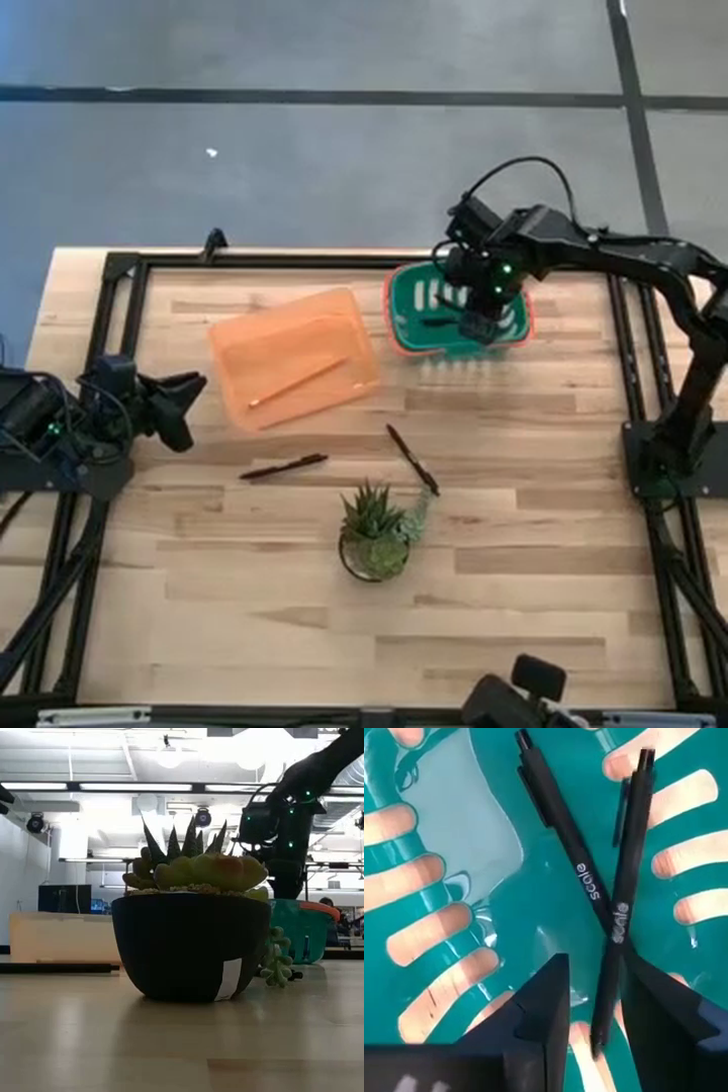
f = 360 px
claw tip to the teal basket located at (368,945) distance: 8.6 cm
